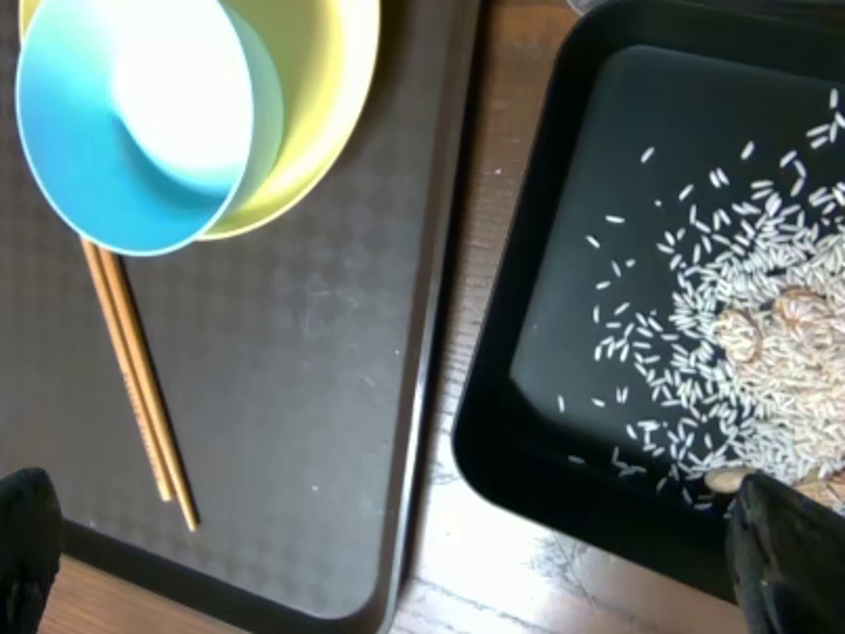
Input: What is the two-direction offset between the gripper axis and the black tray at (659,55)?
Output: 3.9 inches right and 1.7 inches up
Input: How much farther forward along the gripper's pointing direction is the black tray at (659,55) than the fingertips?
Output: 7.4 inches
